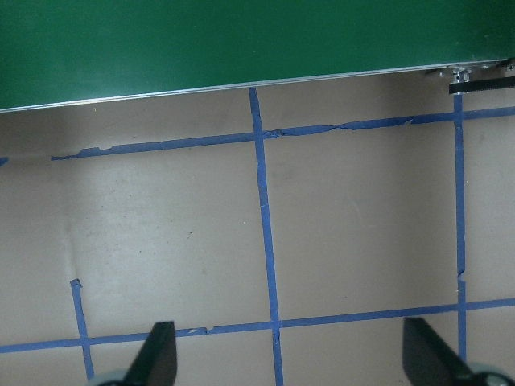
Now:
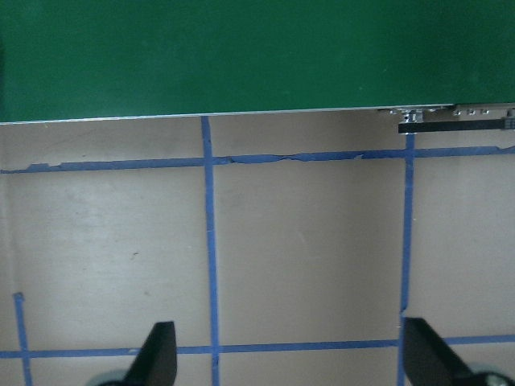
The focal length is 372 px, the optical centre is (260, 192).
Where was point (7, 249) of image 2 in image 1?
[63, 236]
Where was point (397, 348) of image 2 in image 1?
[455, 313]
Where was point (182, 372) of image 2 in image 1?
[241, 350]
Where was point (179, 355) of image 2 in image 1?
[239, 333]
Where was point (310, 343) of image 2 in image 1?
[368, 313]
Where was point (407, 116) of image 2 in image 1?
[458, 75]
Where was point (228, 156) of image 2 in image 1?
[278, 129]
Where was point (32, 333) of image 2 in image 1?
[91, 319]
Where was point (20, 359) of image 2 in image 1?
[80, 347]
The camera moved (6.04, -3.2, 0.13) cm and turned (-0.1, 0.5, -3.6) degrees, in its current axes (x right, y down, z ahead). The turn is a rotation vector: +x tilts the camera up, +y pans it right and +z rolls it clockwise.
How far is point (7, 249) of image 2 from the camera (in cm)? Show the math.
Same point in image 1: (63, 236)
Lens distortion: small
Without the rotation = (63, 236) rotated by (0.1, -0.5, 3.6) degrees = (56, 223)
Parallax in x = 56 - 7 = 49 px
Pixels from centre = 56 - 260 = -204 px
Depth = (focal length * move right - pixels from centre * move ahead) / parallax = (372 * 6.04 - (-204) * 0.13) / 49 = (2246.88 - (-26.52)) / 49 = 2273.4 / 49 = 46.4 cm
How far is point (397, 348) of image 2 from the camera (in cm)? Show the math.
Same point in image 1: (455, 313)
Lens distortion: small
Without the rotation = (455, 313) rotated by (0.1, -0.5, 3.6) degrees = (443, 324)
Parallax in x = 443 - 397 = 46 px
Pixels from centre = 443 - 260 = 183 px
Depth = (focal length * move right - pixels from centre * move ahead) / parallax = (372 * 6.04 - 183 * 0.13) / 46 = (2246.88 - 23.79) / 46 = 2223.09 / 46 = 48.3 cm
